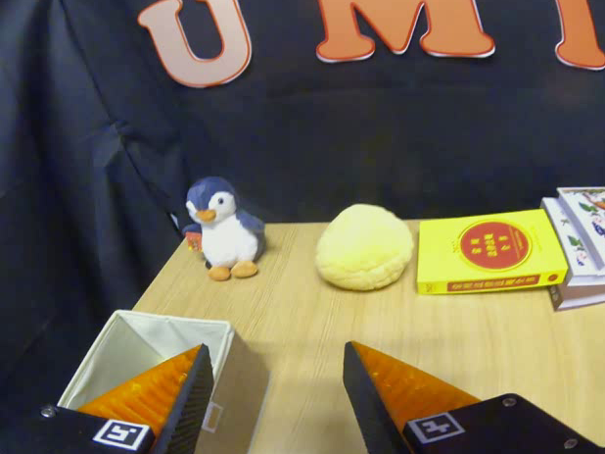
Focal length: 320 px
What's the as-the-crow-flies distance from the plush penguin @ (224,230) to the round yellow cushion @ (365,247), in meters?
About 0.28 meters.
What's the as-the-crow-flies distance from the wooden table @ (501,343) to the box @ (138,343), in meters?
About 0.55 meters.
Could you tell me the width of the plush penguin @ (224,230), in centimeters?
It's about 12 centimeters across.
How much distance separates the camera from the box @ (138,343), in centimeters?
Its depth is about 43 centimeters.
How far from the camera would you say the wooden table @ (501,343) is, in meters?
It's 0.36 meters away.
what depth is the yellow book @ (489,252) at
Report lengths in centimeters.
Maybe 46 centimeters.
